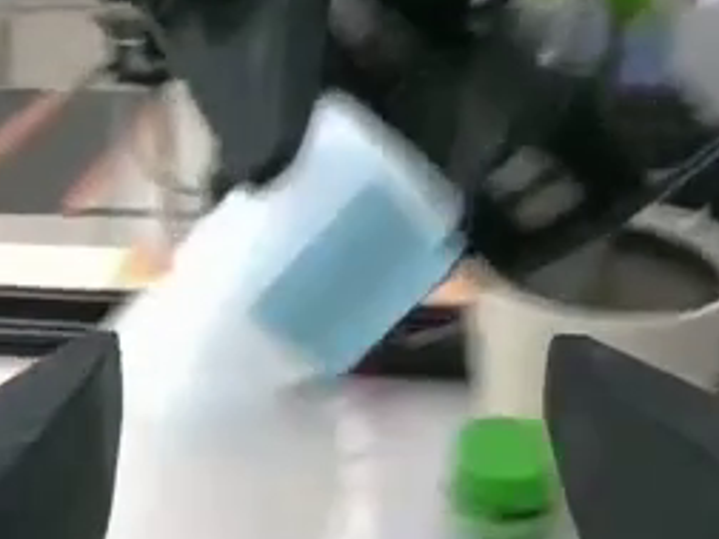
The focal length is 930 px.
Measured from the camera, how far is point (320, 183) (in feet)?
0.511

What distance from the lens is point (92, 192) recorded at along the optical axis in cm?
294.7

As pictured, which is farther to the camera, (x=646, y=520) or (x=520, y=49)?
(x=520, y=49)

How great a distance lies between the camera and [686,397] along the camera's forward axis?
91mm

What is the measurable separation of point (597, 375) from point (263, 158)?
78 mm

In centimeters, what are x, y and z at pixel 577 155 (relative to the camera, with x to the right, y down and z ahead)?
(5.6, -3.0, 24.6)

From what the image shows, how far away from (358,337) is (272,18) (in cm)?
6.2

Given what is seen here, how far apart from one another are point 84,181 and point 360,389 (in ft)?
8.622

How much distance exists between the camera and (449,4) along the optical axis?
222 millimetres

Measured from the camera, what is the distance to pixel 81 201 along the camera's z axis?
286.9cm

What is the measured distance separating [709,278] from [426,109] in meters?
0.292

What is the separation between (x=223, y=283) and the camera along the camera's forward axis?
6.25 inches

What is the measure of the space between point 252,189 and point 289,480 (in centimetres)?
38.3

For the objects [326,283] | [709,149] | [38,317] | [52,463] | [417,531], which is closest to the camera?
[52,463]

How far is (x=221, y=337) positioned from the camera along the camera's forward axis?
159 mm

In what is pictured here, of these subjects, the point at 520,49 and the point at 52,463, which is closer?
the point at 52,463

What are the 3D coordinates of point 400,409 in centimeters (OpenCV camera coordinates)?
(2.3, 8.5, 58.0)

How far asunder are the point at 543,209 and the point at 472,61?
2.05 inches

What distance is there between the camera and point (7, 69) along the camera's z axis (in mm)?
4128

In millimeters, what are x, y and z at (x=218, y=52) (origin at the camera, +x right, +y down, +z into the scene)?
(-28, -43, 180)

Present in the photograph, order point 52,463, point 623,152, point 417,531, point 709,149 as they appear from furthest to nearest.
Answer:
point 709,149
point 417,531
point 623,152
point 52,463

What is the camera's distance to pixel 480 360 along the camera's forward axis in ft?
1.579

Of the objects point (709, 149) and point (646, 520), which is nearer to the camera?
point (646, 520)
